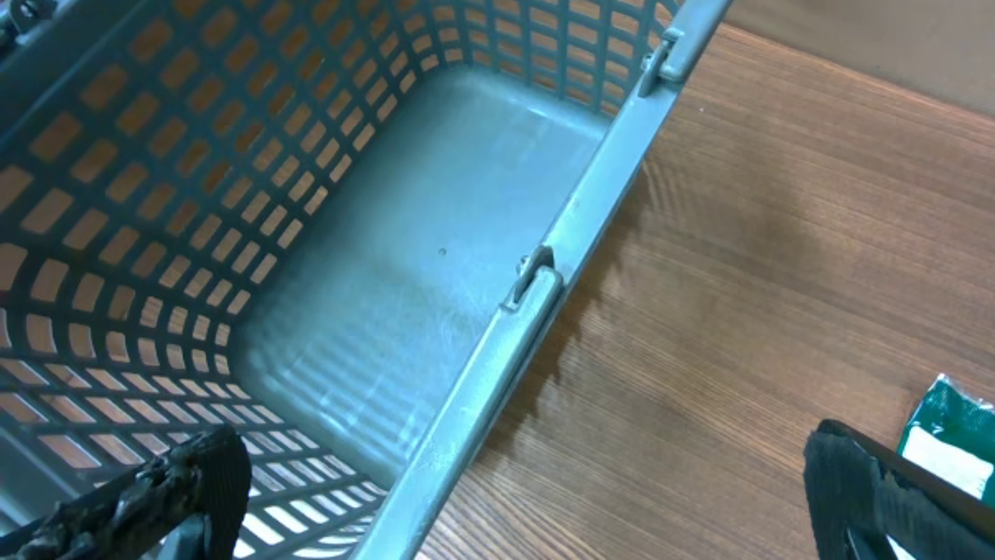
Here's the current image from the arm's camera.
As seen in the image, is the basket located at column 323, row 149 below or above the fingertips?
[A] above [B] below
[A]
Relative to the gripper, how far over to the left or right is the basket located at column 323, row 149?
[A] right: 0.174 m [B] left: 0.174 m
[B]
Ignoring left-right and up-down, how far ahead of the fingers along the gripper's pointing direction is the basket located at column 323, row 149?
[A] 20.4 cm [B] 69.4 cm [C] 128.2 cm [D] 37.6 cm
[D]
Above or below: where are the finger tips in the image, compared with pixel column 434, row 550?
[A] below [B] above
[B]
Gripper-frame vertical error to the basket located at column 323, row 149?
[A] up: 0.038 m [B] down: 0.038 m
[B]
